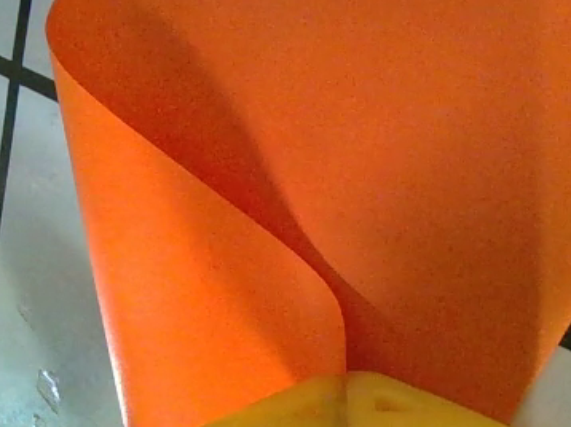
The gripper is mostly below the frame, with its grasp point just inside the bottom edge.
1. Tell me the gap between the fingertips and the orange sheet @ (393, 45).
53 mm
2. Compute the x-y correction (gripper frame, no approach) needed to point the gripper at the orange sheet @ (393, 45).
right 6 mm / up 50 mm
